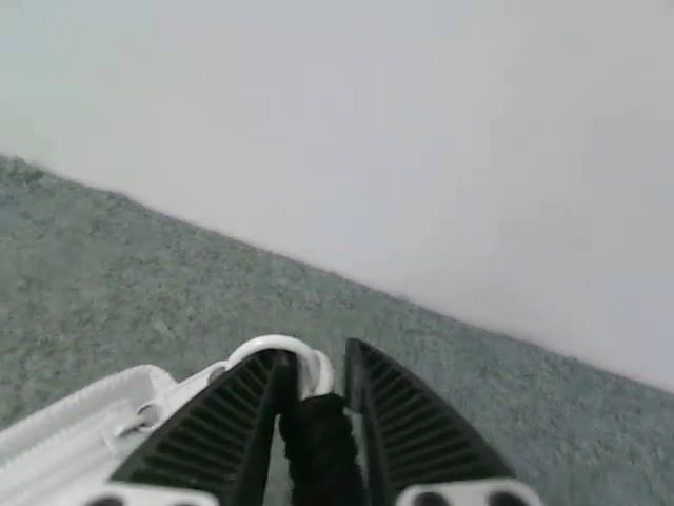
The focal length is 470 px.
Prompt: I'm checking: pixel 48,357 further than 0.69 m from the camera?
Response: No

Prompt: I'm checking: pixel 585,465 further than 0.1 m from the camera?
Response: Yes

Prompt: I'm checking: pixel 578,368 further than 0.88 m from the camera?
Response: No

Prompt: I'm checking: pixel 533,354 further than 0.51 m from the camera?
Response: No

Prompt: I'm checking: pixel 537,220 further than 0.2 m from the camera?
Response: Yes

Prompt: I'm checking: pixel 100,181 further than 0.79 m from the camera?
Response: No

